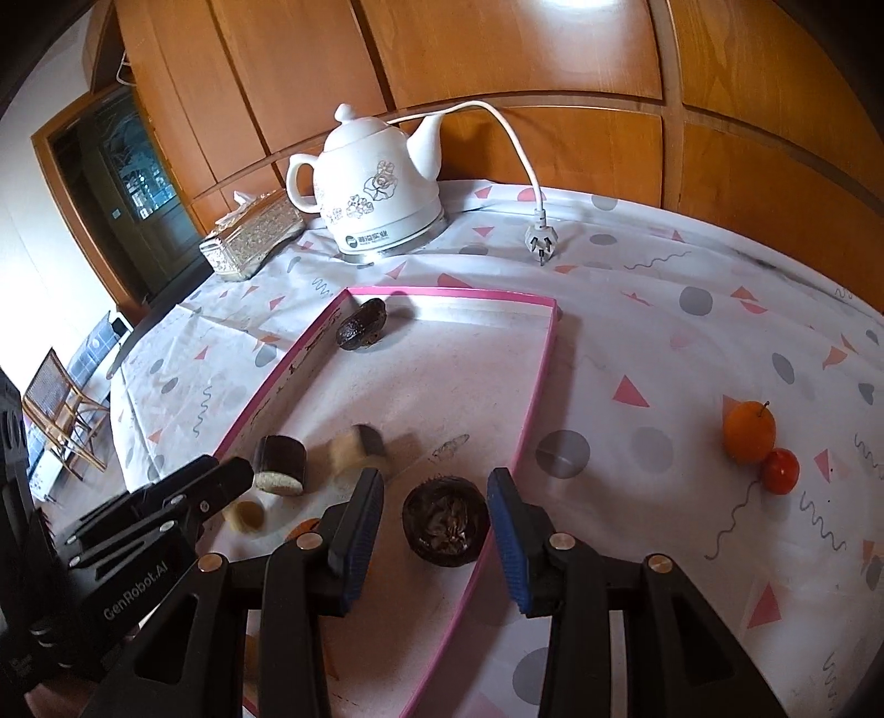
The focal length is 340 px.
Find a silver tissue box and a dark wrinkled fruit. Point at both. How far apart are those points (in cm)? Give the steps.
Silver tissue box: at (252, 241), depth ≈ 47.4 cm
Dark wrinkled fruit: at (362, 325), depth ≈ 24.6 cm
Gap across the image ≈ 32.0 cm
Depth gap = 47.4 - 24.6 = 22.8 cm
Straight-line distance = √(gap across the image² + depth gap²) = √(32.0² + 22.8²) = 39.3 cm
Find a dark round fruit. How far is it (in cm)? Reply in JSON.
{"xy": [446, 519], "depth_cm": 14.4}
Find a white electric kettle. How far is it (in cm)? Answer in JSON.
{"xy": [376, 194], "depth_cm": 32.2}
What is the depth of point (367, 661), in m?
0.12
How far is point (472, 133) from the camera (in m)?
0.36
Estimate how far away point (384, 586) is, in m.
0.15
